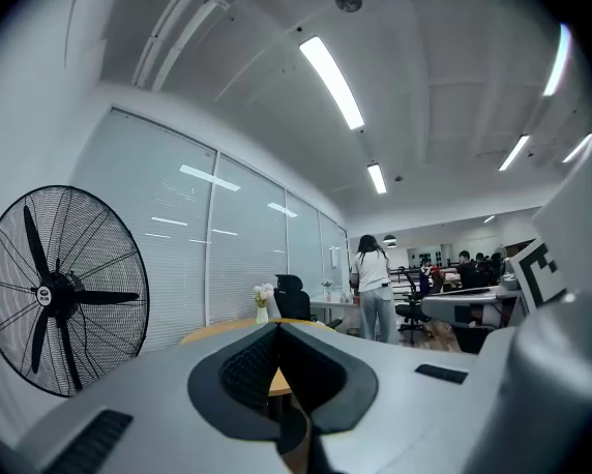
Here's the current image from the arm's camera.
Quick one: depth of the vase located at (261, 309)?
A. 0.52 m B. 0.31 m C. 0.85 m D. 1.41 m
C.

how far apart the vase located at (261, 309) and the point at (417, 322)
A. 14.50 m B. 31.83 m C. 6.60 m D. 3.01 m
D.

How far does the point at (194, 144) lie from the point of view of this shot?
A. 0.58 m B. 1.19 m
B.

Give me the range from the camera to the point at (183, 149).
A. 3.69 m B. 6.74 m C. 2.02 m D. 1.11 m
D.

Is the point at (237, 213) more in the foreground than the point at (273, 143)?
A. Yes B. No
A.

